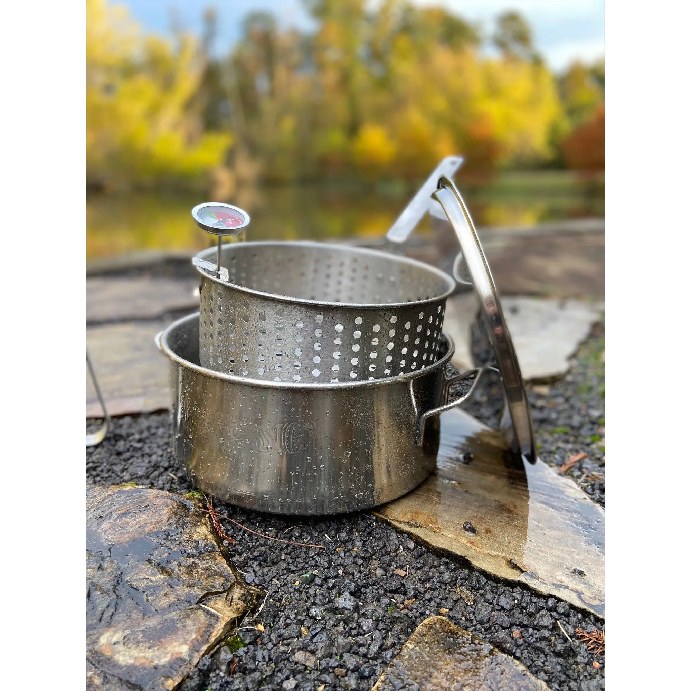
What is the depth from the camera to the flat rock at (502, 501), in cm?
49.5
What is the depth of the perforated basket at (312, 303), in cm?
45.0
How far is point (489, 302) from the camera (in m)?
0.440
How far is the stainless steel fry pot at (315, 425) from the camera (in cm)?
45.5
